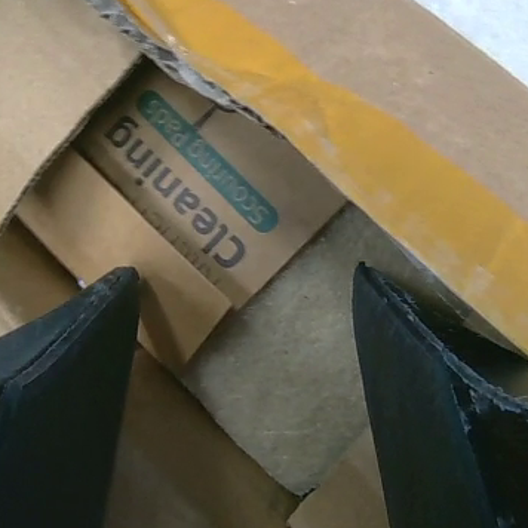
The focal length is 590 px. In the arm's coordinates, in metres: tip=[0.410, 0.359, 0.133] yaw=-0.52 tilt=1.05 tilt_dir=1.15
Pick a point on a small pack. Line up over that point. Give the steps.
Small pack: pixel (208, 193)
Going straight down, the gripper lands at: (244, 280)
Gap right in the picture ≈ -0.010 m
Gap up in the picture ≈ 0.023 m
Picture right, in the arm's axes = (cos(yaw), sin(yaw)) = (cos(-0.52), sin(-0.52)) = (0.868, -0.497)
Picture up, in the arm's axes = (-sin(yaw), cos(yaw)) = (0.497, 0.868)
Move = gap right · picture right + gap up · picture up = -0.010 · (0.868, -0.497) + 0.023 · (0.497, 0.868) = (0.003, 0.025) m
Target = tip + move = (0.410, 0.359) + (0.003, 0.025) = (0.413, 0.384) m
Length of the move = √(0.003² + 0.025²) = 0.025 m
Lined up already (within 0.02 m)? 0.025 ≥ 0.02, so no
